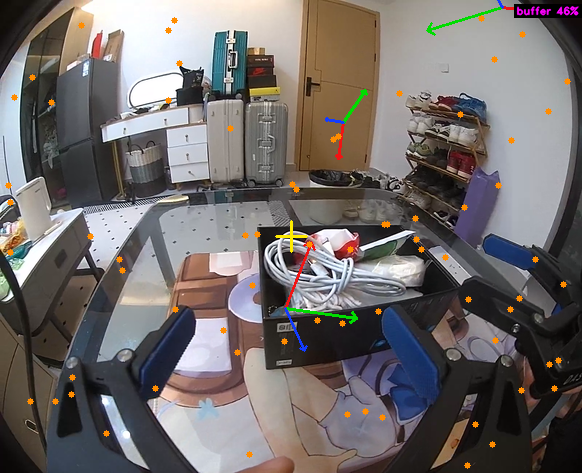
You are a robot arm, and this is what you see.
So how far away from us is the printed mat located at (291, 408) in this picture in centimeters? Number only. 13.9
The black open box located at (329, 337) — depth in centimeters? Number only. 15.3
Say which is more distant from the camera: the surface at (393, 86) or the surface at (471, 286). surface at (393, 86)
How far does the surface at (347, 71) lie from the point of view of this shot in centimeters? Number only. 184.1
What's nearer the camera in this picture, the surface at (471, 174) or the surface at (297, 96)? surface at (471, 174)
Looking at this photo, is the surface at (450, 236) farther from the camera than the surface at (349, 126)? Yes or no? no
